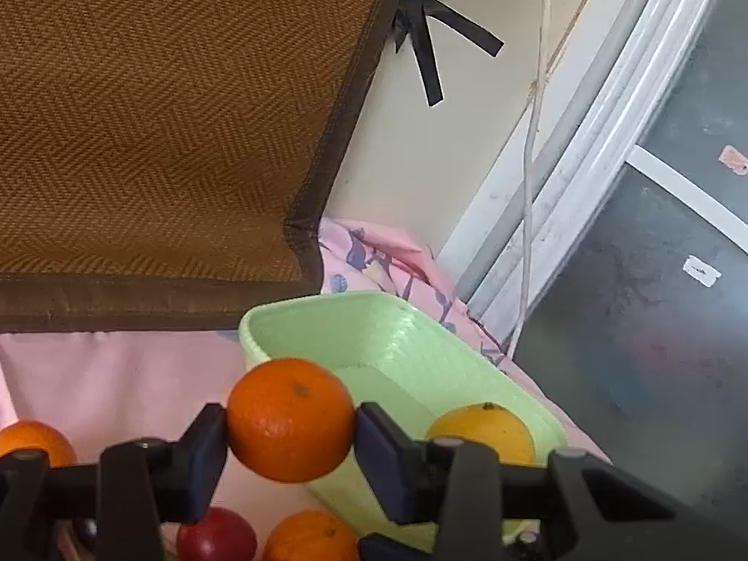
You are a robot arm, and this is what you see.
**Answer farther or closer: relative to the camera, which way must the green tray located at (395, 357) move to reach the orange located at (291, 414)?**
closer

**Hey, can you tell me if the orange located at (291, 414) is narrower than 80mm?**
yes

